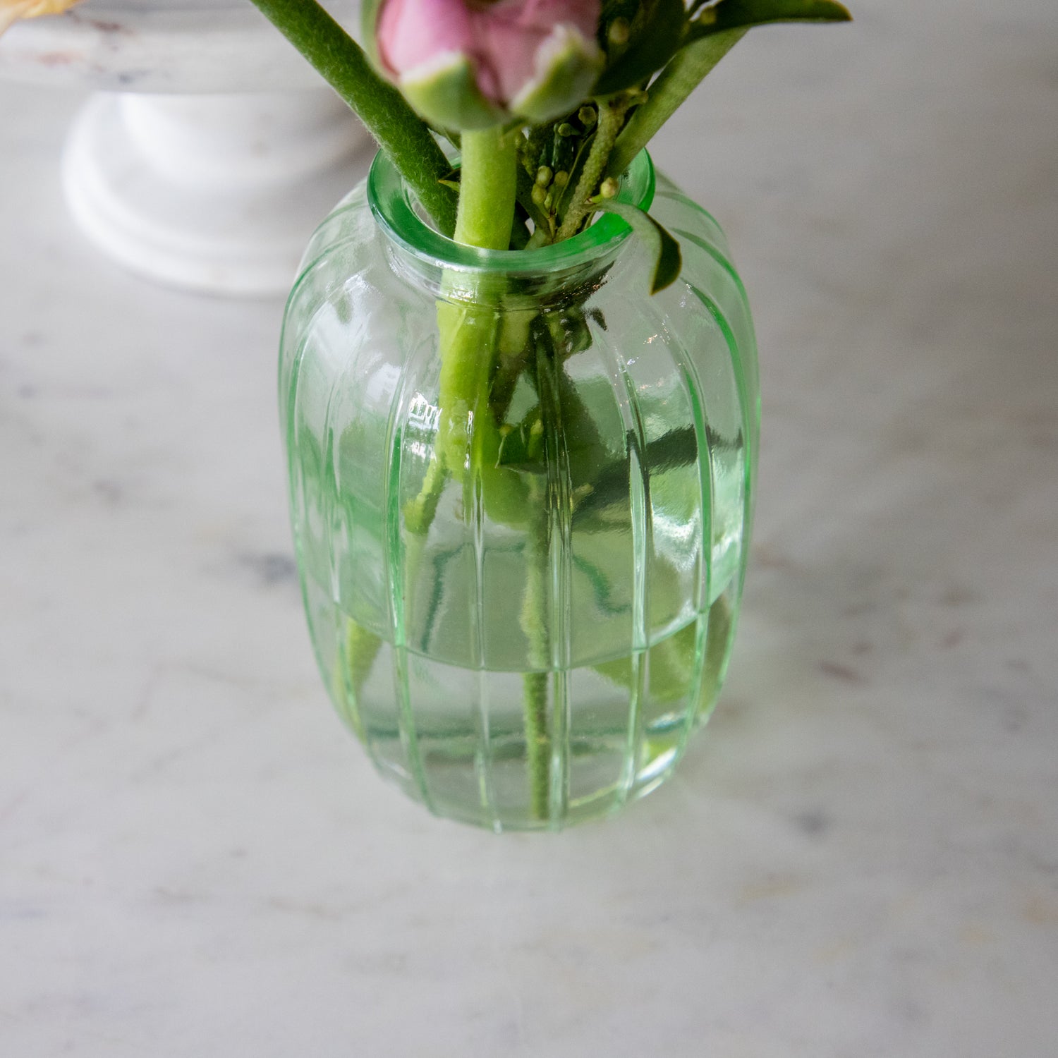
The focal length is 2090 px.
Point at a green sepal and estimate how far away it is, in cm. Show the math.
Pixel: (451, 96)
Edges: (402, 76), (503, 118)
Size in pixels = √((503 - 402)² + (118 - 76)²) = 109 px
Physical size ≈ 1.6 cm
Depth = focal length · physical size / size in pixels = 2090 · 1.6 / 109 = 30.7 cm
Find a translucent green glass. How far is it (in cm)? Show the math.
Pixel: (518, 497)
Edges: (503, 254), (539, 825)
Size in pixels = √((539 - 503)² + (825 - 254)²) = 572 px
Physical size ≈ 12.0 cm
Depth = focal length · physical size / size in pixels = 2090 · 12.0 / 572 = 43.8 cm
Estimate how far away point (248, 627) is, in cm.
55.3
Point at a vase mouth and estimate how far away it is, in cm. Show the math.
Pixel: (501, 260)
Edges: (376, 220), (630, 228)
Size in pixels = √((630 - 376)² + (228 - 220)²) = 254 px
Physical size ≈ 4.8 cm
Depth = focal length · physical size / size in pixels = 2090 · 4.8 / 254 = 39.5 cm
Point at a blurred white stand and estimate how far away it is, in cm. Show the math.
Pixel: (209, 182)
Edges: (67, 190), (355, 175)
Size in pixels = √((355 - 67)² + (190 - 175)²) = 288 px
Physical size ≈ 8.7 cm
Depth = focal length · physical size / size in pixels = 2090 · 8.7 / 288 = 63.1 cm
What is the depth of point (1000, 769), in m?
0.518
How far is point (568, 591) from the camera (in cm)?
43.7
